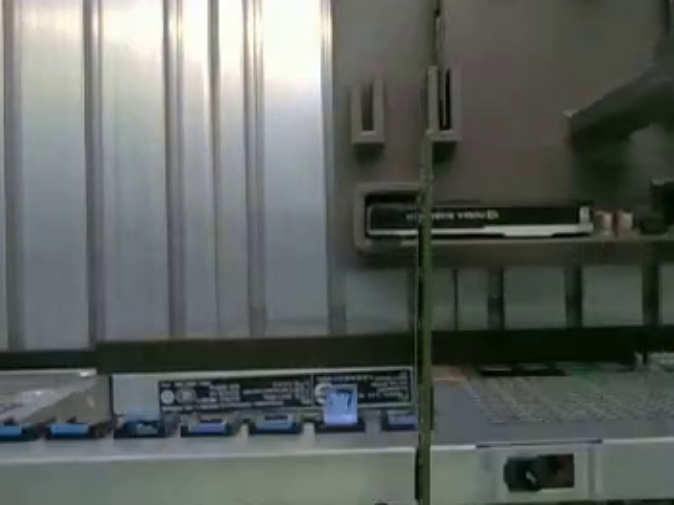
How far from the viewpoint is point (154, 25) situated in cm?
38.3

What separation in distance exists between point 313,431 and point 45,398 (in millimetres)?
129

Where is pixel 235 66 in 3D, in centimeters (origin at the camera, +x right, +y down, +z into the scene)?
(-5.0, -9.3, 38.1)

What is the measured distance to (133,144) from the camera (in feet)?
1.252

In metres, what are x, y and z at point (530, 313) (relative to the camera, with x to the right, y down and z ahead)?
(0.098, 0.031, 0.377)

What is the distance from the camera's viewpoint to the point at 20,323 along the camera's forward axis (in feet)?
1.251

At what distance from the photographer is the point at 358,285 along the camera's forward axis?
0.377m

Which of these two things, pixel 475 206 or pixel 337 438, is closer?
pixel 337 438

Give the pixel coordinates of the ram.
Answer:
[429,354]

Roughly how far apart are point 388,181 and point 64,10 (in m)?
0.183

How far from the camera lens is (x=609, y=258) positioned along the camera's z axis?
0.376 m

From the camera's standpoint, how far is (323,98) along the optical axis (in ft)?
1.241

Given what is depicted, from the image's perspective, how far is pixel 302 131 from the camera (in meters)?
0.379

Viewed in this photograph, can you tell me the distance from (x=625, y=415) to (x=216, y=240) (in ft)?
0.709

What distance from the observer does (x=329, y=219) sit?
1.241ft

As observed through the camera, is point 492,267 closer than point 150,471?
No

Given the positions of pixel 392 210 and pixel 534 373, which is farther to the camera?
pixel 534 373

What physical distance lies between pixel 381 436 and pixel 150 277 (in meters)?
0.193
